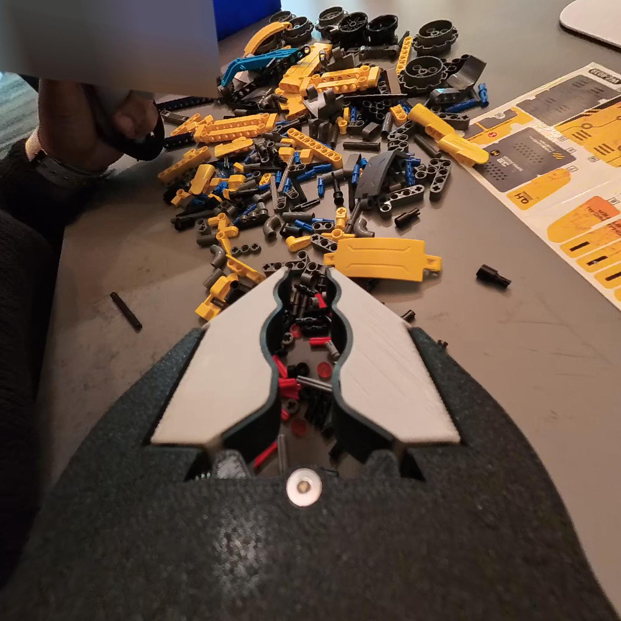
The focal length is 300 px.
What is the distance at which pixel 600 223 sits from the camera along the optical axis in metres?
0.16

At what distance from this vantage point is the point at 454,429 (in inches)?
2.63

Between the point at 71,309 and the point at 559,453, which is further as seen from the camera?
the point at 71,309

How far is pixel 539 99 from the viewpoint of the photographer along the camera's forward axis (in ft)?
0.70

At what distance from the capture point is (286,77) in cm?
28.6

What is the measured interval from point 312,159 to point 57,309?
248mm

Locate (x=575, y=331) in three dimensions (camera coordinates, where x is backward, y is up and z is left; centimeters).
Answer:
(-14.3, -1.0, -12.9)

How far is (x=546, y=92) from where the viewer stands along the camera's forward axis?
0.701 feet

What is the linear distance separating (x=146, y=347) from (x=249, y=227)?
0.376 feet

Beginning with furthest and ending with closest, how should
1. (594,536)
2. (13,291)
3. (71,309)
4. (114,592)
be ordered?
1. (71,309)
2. (13,291)
3. (594,536)
4. (114,592)

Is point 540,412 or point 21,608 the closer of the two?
point 21,608

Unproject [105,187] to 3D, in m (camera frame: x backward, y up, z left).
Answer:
(-0.316, 0.135, 0.222)

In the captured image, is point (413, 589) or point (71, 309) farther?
point (71, 309)

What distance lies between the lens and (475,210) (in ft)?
0.61

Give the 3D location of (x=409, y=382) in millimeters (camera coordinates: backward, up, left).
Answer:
(-78, -18, -26)

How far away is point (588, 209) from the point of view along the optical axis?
0.549 ft

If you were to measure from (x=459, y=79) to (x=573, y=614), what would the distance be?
12.16 inches

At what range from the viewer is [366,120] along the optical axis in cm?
24.6

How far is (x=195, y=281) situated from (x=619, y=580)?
254 mm

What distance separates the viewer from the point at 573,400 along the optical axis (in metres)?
0.13

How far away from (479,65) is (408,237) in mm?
157

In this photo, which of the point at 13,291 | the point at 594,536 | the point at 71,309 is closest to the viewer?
the point at 594,536

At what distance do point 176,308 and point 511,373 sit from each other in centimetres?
20.9
